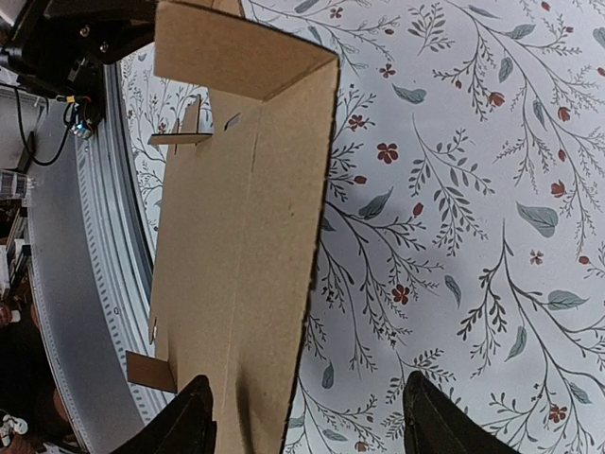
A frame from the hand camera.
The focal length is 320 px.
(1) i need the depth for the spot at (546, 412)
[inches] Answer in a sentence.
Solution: The spot at (546, 412) lies at roughly 6.5 in from the camera.
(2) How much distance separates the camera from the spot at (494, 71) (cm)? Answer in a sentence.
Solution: In this image, the depth of the spot at (494, 71) is roughly 19.2 cm.
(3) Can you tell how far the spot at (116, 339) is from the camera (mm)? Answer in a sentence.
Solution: The spot at (116, 339) has a depth from the camera of 399 mm.
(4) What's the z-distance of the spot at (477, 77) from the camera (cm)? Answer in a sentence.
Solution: Relative to the camera, the spot at (477, 77) sits at a depth of 19.9 cm.
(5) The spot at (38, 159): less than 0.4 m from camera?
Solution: No.
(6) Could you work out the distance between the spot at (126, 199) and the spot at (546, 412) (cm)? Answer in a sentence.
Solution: The segment joining the spot at (126, 199) and the spot at (546, 412) has a length of 51.1 cm.
